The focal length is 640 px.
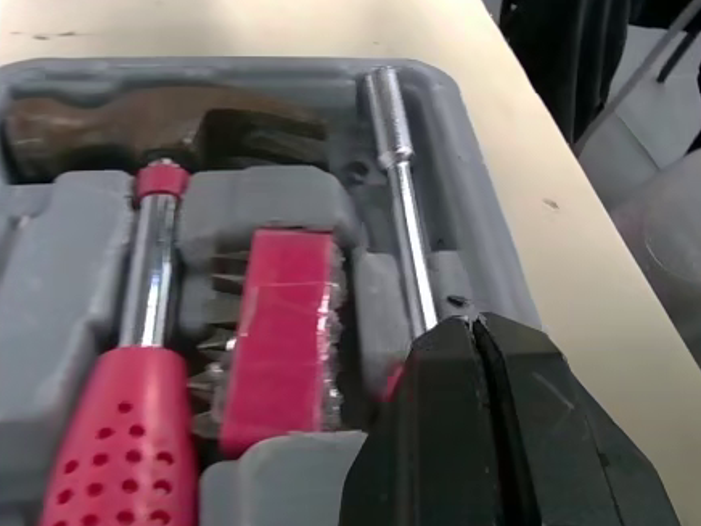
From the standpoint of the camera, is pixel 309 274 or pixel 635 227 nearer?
pixel 309 274

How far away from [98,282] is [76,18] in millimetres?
159

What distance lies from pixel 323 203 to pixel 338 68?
0.159ft

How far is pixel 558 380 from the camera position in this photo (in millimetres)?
72

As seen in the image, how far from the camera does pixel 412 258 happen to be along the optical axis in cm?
12.4

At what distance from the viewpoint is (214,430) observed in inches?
4.02

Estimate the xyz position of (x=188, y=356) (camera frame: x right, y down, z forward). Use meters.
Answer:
(-0.029, 0.017, 0.118)

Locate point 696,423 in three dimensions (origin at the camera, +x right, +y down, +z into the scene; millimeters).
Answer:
(73, 34, 124)

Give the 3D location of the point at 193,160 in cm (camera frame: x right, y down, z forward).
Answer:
(-3.4, -2.3, 14.5)

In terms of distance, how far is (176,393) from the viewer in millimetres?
105

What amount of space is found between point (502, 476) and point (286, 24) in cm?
20.7

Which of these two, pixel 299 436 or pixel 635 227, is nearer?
pixel 299 436

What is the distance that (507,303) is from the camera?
0.380ft

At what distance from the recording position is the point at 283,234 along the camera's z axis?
125 mm

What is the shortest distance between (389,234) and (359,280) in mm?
17

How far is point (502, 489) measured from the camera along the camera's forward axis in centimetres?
6.2

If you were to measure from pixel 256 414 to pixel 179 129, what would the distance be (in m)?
0.074

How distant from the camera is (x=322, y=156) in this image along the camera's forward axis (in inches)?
5.80

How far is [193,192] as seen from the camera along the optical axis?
136 mm

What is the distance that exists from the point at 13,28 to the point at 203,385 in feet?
0.615

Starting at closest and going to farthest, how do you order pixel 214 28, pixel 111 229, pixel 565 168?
pixel 111 229
pixel 565 168
pixel 214 28

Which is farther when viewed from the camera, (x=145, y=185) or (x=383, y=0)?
(x=383, y=0)

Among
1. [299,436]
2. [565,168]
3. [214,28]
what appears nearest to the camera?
[299,436]
